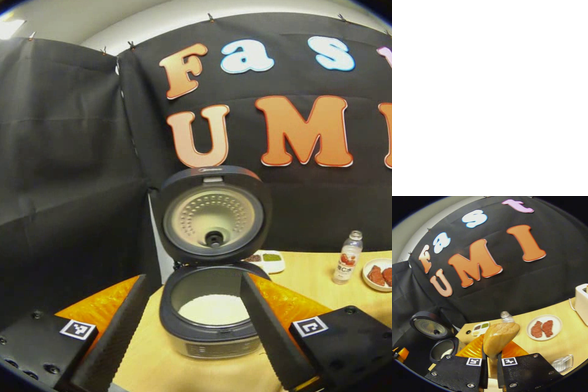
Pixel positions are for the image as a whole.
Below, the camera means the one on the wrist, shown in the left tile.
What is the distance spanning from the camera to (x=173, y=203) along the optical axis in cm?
37.5

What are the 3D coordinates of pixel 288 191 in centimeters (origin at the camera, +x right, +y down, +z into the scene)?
(36.3, -2.1, 70.7)

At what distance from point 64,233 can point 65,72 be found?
0.896 metres

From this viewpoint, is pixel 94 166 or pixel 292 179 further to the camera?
pixel 94 166

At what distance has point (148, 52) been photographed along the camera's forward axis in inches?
35.84

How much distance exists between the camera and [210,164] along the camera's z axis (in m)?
0.862

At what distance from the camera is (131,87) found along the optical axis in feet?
3.333

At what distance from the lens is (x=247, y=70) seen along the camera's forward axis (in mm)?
661

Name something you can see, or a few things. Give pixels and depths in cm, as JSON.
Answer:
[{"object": "rice cooker", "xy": [214, 316], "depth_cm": 36.6}, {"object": "wooden desk", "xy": [319, 279], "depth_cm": 48.0}]

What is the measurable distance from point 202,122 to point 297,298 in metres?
0.869

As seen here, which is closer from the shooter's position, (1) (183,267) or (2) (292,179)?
(1) (183,267)

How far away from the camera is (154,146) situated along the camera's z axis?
1058mm

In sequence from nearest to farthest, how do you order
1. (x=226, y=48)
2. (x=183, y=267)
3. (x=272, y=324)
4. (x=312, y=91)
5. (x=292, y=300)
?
(x=272, y=324) → (x=292, y=300) → (x=183, y=267) → (x=312, y=91) → (x=226, y=48)

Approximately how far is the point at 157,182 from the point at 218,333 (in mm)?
982

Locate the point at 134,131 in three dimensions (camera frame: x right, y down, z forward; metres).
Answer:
(-0.372, -0.444, 1.078)

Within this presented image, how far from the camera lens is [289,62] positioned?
0.557 m

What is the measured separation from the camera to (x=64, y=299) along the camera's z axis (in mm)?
578

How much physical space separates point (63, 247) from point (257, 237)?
2.307 ft
